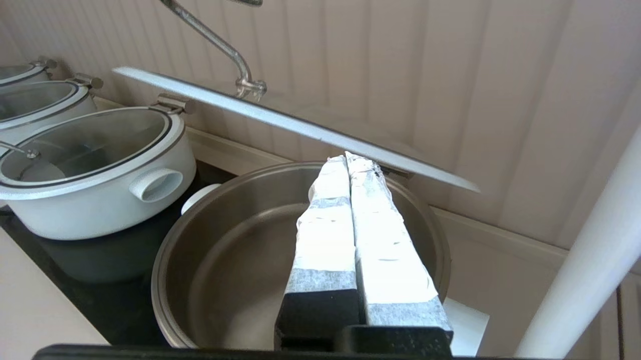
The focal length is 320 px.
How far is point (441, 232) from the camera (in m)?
0.362
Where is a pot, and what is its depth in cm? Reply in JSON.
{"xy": [110, 171], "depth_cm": 51.3}
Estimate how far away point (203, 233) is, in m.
0.438
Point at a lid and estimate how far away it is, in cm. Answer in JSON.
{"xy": [101, 144], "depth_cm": 68.3}
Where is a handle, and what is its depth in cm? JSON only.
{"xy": [156, 183], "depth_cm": 54.9}
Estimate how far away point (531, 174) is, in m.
0.418
